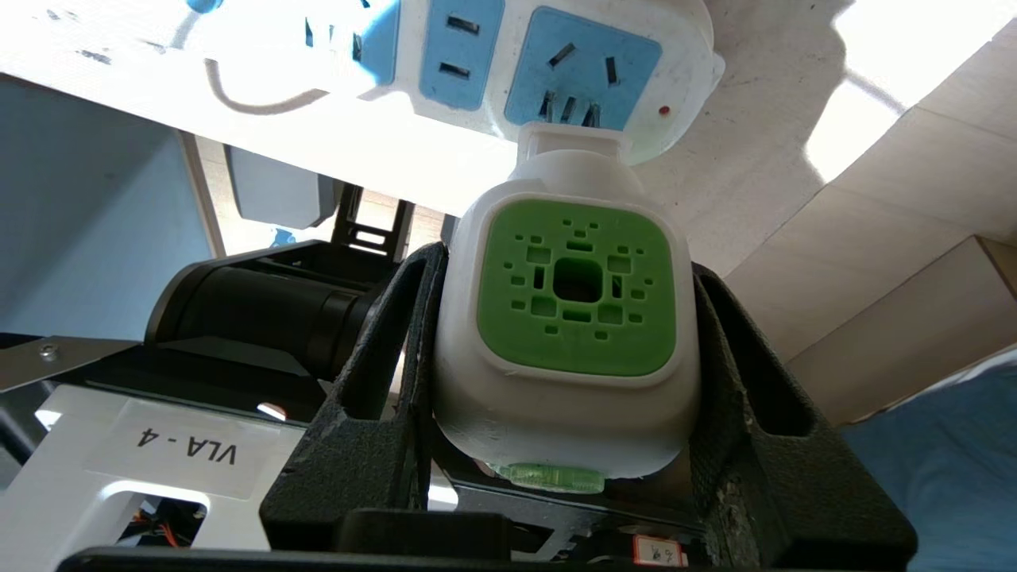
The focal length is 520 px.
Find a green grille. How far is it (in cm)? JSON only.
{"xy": [577, 283], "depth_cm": 10.7}
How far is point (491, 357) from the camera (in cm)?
9.5
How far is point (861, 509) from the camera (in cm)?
7.4
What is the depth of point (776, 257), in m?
1.265
